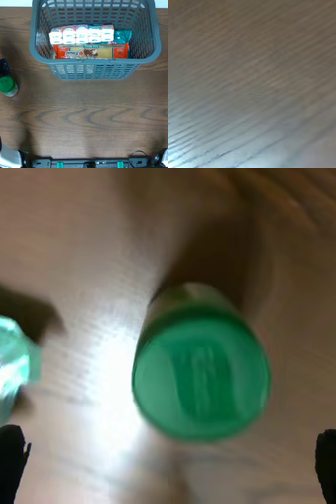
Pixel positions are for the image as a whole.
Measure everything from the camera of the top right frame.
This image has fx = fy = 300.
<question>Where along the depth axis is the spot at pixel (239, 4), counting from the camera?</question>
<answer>The camera is 9.8 in from the spot at pixel (239, 4).</answer>
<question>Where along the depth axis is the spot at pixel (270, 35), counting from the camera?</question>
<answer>The camera is 10.1 in from the spot at pixel (270, 35).</answer>
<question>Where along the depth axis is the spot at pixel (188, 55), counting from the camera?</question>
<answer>The camera is 9.9 in from the spot at pixel (188, 55).</answer>
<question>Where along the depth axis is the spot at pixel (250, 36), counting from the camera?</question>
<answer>The camera is 10.0 in from the spot at pixel (250, 36).</answer>
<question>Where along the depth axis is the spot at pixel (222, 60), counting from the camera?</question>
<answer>The camera is 10.1 in from the spot at pixel (222, 60).</answer>
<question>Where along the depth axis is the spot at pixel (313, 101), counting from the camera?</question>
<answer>The camera is 10.8 in from the spot at pixel (313, 101).</answer>
